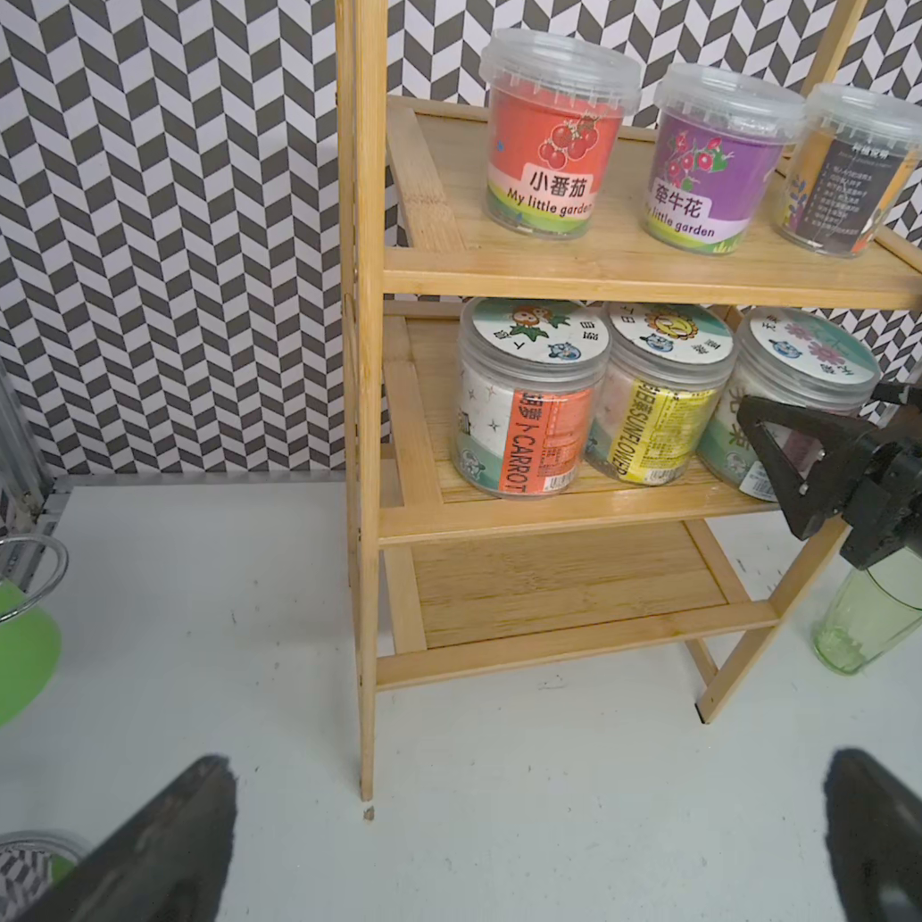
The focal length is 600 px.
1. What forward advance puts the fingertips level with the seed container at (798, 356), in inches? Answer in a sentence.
Projected onto the approach axis, the distance from the fingertips to the seed container at (798, 356) comes to 10.7 in.
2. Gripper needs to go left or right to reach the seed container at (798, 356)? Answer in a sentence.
To grasp the seed container at (798, 356), the jaws have to slide right.
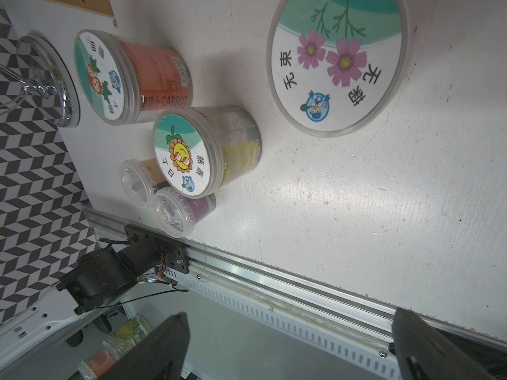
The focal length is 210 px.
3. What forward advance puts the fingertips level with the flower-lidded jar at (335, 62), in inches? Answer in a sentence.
Projected onto the approach axis, the distance from the fingertips to the flower-lidded jar at (335, 62) comes to 3.1 in.
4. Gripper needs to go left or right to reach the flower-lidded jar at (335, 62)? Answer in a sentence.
To grasp the flower-lidded jar at (335, 62), the jaws have to slide right.
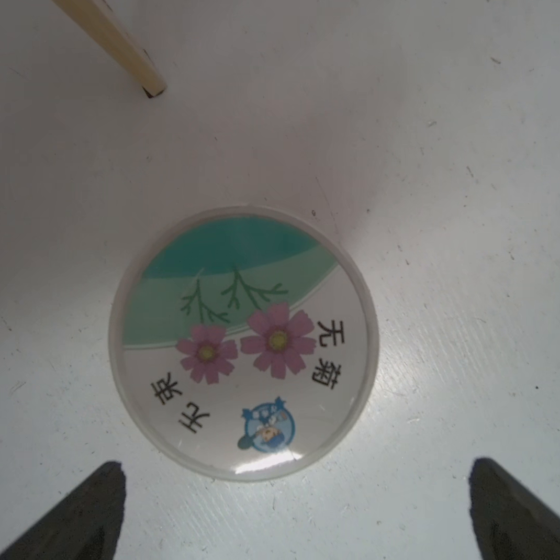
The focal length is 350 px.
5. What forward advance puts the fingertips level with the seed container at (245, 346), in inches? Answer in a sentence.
Projected onto the approach axis, the distance from the fingertips to the seed container at (245, 346) comes to 0.8 in.
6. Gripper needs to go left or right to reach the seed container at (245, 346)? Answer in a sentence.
To grasp the seed container at (245, 346), the jaws have to slide left.
